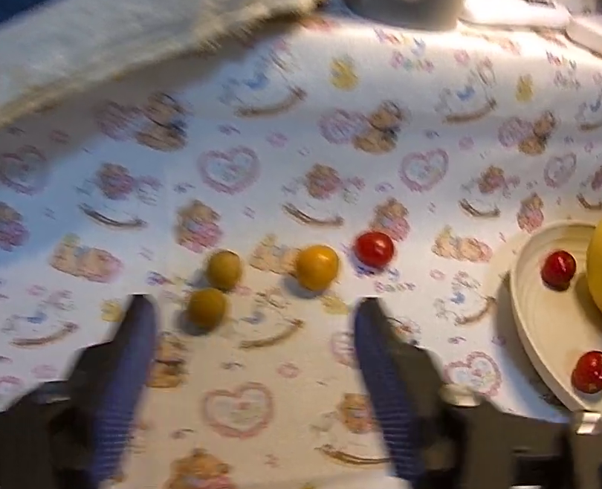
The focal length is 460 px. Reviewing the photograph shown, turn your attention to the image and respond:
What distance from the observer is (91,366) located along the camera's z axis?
77 millimetres

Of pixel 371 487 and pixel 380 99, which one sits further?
pixel 380 99

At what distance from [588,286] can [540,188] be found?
9.0cm

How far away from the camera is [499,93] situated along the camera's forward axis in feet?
0.880

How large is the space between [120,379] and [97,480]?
0.071 feet

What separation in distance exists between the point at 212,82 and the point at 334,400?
17.9cm

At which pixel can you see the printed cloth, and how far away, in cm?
(253, 153), 26.9 cm

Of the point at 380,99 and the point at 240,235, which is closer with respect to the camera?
the point at 380,99

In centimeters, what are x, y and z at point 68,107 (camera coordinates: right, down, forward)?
(-13.2, -7.6, 22.6)

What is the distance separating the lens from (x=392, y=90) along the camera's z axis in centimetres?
25.2

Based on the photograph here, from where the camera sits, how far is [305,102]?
24.9 centimetres

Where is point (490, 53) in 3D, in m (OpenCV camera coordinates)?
(0.124, -0.116, 0.254)

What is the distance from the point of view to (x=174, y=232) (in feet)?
0.934

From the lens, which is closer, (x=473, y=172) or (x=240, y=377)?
(x=240, y=377)

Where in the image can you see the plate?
(532, 324)

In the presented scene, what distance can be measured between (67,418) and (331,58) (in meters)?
0.224

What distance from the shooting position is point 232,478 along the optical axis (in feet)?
0.612

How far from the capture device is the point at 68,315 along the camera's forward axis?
0.242 metres

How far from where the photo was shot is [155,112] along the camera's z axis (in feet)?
0.783
